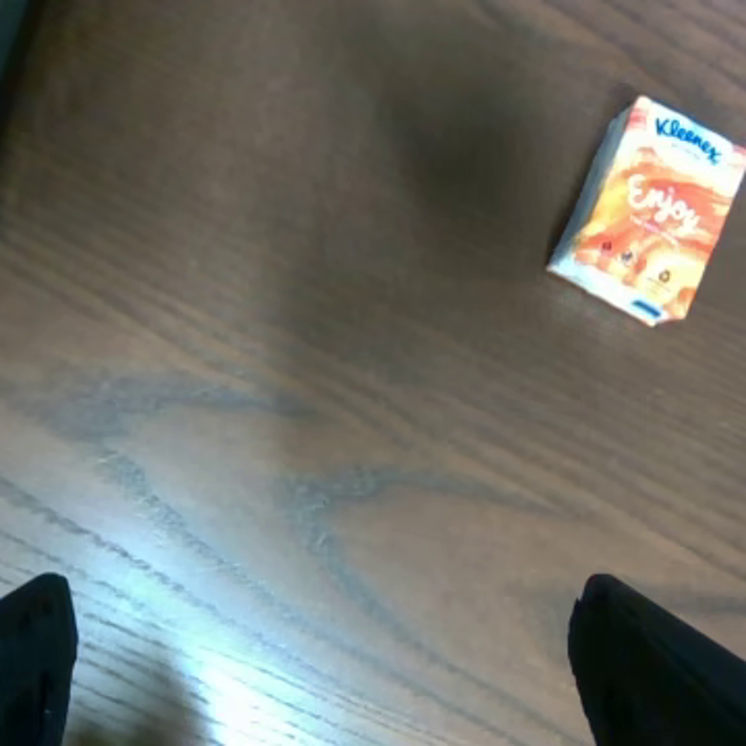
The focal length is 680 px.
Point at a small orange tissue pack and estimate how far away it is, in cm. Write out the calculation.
Position in the image: (639, 239)
Edges: (612, 303), (691, 121)
Span in pixels = sqrt((691 - 612)**2 + (303 - 121)**2) = 198 px
Physical span ~ 7.5 cm
Distance = focal length * physical span / span in pixels = 680 * 7.5 / 198 = 25.8 cm
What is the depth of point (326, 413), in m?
0.266
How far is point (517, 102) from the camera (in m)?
0.281
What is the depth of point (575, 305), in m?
0.276
